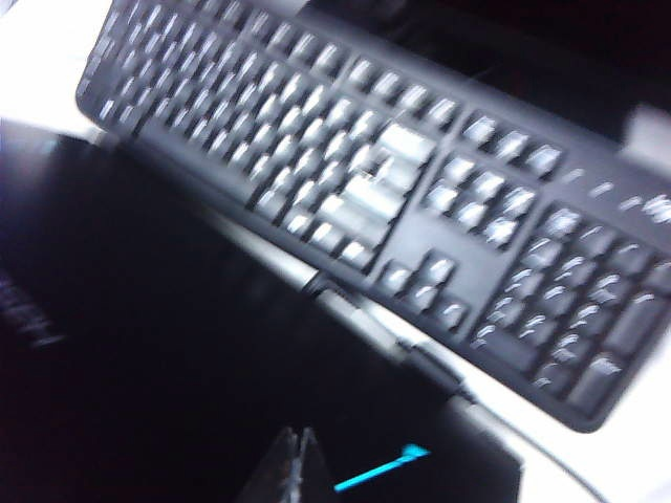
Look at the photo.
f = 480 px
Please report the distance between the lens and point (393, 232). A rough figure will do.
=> 30 centimetres
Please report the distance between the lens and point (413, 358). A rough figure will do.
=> 28 centimetres
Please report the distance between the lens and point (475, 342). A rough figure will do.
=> 28 centimetres
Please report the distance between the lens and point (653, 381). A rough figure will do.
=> 27 centimetres
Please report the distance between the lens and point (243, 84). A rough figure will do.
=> 33 centimetres
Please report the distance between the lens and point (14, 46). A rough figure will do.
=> 44 centimetres
